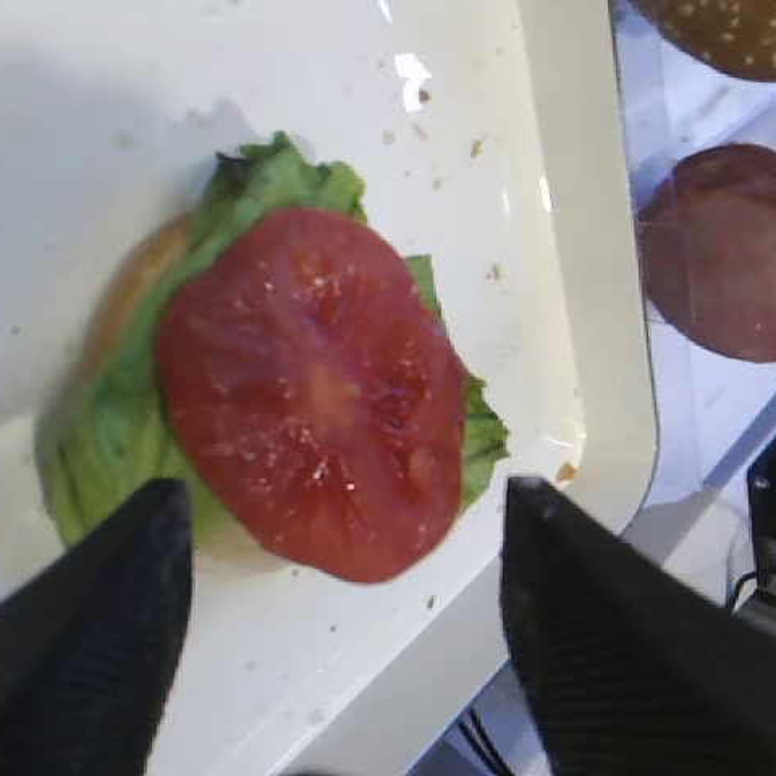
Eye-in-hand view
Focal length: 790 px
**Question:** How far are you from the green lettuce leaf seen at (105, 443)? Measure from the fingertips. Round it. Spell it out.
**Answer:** Six centimetres

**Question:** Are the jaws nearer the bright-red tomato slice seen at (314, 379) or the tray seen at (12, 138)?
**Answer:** The bright-red tomato slice

